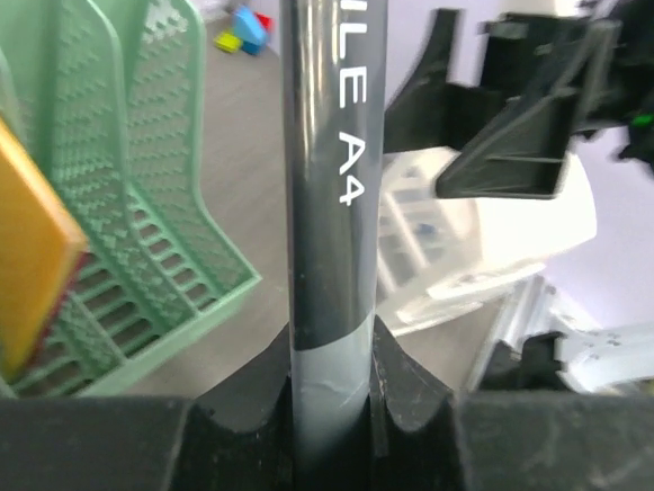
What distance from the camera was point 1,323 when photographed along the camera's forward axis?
1.367 feet

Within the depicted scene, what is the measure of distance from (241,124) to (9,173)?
456mm

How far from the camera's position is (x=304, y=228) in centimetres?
6.9

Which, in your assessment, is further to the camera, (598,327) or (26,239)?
(598,327)

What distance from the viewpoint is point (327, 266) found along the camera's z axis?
71 millimetres

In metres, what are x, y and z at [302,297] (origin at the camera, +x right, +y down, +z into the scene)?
(-0.004, 0.008, 0.074)

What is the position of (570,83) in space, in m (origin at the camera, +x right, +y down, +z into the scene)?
(0.139, -0.093, 0.274)

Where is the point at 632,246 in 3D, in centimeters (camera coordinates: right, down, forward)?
(51.3, 0.1, 79.6)

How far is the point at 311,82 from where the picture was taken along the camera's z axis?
6.2 centimetres

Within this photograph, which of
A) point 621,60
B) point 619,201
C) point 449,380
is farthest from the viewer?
point 619,201

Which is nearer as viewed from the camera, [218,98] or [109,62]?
[109,62]

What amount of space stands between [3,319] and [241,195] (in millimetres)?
345

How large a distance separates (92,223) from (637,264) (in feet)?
2.719

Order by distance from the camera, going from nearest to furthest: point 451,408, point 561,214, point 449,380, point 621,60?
point 451,408
point 621,60
point 561,214
point 449,380

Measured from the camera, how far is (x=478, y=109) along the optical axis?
347 millimetres

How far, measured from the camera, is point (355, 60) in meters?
0.063

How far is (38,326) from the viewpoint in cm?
39.1

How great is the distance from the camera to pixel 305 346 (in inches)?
3.01

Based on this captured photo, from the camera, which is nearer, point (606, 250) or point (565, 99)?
point (565, 99)

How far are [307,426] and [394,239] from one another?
0.548 meters

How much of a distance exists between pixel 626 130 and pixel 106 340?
516 millimetres

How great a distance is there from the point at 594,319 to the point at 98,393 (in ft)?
2.822

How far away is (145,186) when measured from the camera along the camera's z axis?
592 millimetres
